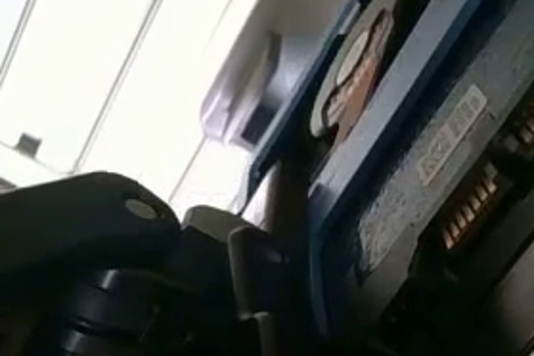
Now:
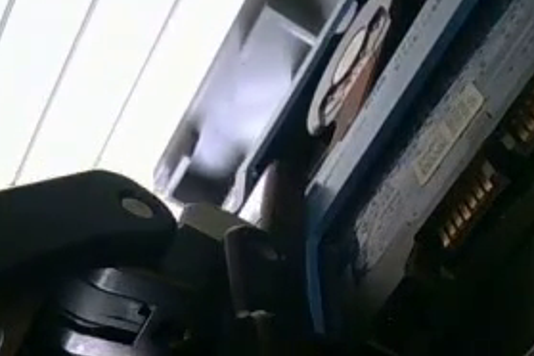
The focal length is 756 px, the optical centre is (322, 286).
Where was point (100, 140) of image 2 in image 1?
[118, 52]
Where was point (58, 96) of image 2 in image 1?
out of view
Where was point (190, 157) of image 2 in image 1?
[264, 79]
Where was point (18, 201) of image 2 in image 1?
on the gripper
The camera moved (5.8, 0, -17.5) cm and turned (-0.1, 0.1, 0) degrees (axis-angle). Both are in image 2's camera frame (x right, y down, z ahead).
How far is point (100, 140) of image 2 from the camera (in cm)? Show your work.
Same point in image 1: (118, 52)
Lens distortion: small
Corrected for the turn = (118, 52) rotated by (0.1, -0.1, 0) degrees = (116, 50)
Shift in y = 50 − 140 = -90 px
Pixels from centre = 50 − 286 = -236 px
Depth = (focal length × move down − pixels from centre × move ahead) ÷ shift = (756 × 0 − (-236) × (-17.5)) ÷ (-90) = (0 − 4130) ÷ (-90) = -4130 ÷ (-90) = 45.9 cm
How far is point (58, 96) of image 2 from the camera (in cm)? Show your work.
Same point in image 1: out of view, so can't triangulate
Estimated depth ≈ 44.7 cm
